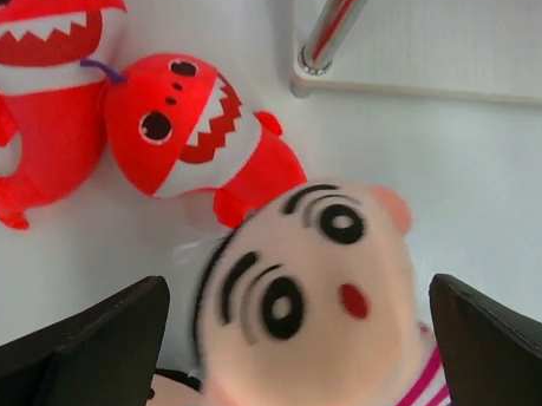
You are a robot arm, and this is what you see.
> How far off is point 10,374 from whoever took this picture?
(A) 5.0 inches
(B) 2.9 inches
B
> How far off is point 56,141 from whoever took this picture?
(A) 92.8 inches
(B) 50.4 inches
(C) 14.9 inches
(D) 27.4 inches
C
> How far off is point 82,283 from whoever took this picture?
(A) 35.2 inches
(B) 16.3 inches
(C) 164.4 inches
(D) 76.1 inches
B
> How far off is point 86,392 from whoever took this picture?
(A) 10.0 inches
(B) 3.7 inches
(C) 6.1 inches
B
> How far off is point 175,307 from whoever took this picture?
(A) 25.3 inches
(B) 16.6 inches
B
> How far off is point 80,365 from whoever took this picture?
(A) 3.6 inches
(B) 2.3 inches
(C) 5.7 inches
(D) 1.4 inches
A
